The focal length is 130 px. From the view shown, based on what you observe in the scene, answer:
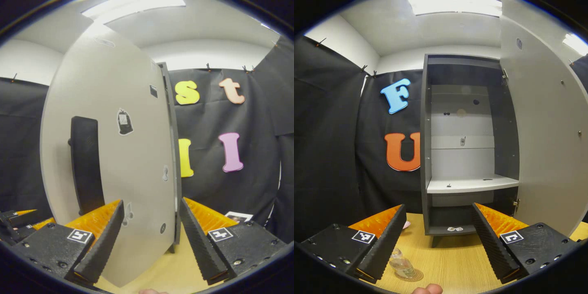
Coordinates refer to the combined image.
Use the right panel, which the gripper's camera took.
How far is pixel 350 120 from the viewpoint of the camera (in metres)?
0.870

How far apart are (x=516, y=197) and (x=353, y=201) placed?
1115 millimetres

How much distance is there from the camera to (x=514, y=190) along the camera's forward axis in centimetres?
46.4

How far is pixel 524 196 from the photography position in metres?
0.387

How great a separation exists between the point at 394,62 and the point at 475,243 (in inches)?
98.80

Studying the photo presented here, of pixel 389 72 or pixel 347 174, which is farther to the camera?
pixel 389 72

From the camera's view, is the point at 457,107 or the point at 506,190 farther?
the point at 457,107

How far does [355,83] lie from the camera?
0.862 m

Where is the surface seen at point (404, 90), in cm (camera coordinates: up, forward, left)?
(57.3, 104.4, 32.4)

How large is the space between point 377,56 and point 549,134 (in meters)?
2.687

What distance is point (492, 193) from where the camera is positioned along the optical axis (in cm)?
70.4

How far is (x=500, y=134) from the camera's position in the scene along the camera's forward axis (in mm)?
636

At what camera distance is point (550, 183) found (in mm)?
261

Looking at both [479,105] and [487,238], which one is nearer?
[487,238]

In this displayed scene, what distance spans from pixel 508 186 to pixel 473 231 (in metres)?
0.247

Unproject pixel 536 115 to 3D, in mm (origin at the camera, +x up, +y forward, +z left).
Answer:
(117, 330, -309)

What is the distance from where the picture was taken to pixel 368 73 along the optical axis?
102.5 cm

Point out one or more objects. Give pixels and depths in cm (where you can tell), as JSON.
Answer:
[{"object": "round coaster", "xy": [417, 276]}, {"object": "wooden table", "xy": [451, 261]}, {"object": "cabinet door", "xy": [549, 130], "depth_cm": 27.5}]
